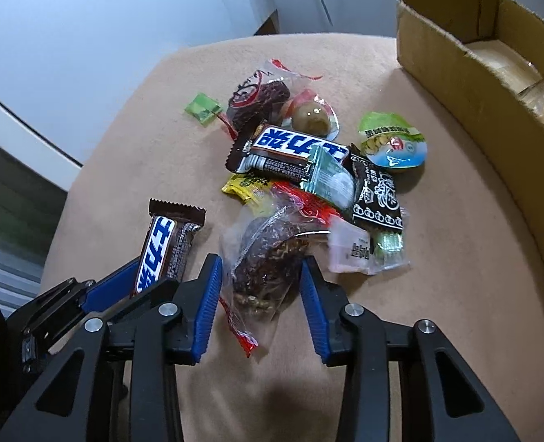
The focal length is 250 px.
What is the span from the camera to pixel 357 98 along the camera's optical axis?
0.528 ft

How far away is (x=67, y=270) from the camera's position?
198 millimetres

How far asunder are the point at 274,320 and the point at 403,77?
19.4 centimetres

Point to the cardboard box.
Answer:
(472,75)

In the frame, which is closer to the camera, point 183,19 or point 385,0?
point 183,19

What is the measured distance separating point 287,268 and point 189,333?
2.22 inches

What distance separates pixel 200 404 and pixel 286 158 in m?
0.156

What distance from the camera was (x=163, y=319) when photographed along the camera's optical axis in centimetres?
7.1

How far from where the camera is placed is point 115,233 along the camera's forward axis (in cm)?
18.8

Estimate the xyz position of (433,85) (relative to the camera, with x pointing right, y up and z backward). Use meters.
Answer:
(0.115, 0.090, -0.130)

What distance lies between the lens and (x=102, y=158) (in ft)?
0.797

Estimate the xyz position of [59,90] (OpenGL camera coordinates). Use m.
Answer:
(-0.262, 0.155, -0.194)

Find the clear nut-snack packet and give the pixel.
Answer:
(266,262)

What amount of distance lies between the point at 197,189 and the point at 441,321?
0.177 meters

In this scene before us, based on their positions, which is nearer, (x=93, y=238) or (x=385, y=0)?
(x=93, y=238)

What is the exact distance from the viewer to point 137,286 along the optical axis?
13.3cm

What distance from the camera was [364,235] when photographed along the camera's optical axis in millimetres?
115

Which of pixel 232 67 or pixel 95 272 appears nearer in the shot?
pixel 95 272

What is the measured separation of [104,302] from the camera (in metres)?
0.128
